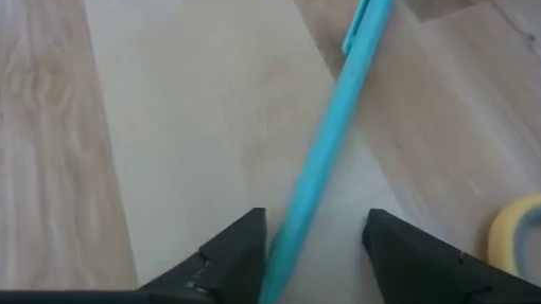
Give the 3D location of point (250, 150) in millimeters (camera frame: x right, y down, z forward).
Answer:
(-5, 0, 89)

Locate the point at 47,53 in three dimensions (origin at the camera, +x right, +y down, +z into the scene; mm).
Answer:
(-67, -29, 106)

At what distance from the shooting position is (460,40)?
97 millimetres

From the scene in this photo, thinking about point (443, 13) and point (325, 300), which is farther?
point (443, 13)

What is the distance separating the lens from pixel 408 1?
0.340ft

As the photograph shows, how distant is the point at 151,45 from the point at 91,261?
0.062m

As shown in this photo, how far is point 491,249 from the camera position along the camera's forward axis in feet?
0.247

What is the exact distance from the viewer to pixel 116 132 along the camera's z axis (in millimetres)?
95

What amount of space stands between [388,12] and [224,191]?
0.071m

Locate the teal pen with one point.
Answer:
(327, 150)

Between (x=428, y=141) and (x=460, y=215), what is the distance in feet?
0.065

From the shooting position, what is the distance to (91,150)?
0.306ft

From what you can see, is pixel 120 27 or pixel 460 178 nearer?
pixel 460 178

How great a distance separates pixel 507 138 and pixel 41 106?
12.6cm

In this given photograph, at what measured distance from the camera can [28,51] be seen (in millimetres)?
106

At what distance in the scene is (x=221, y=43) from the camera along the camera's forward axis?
0.335 ft

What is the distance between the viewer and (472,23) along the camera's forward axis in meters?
0.099
